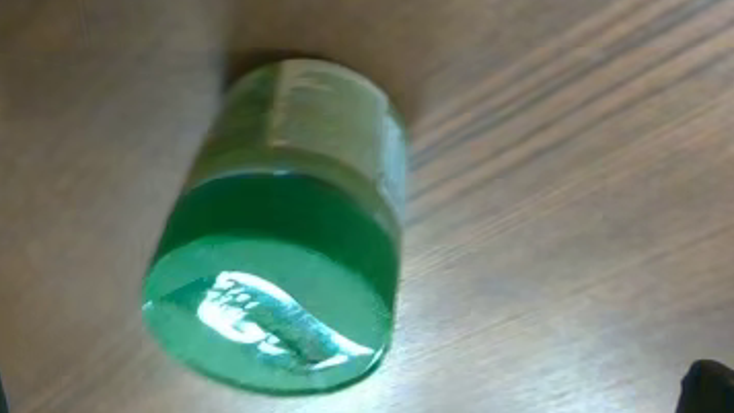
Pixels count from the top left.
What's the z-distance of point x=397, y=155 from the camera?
20.9 cm
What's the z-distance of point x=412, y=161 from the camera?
23.9 cm
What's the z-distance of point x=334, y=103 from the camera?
19.6 cm
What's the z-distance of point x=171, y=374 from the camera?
35.2 cm
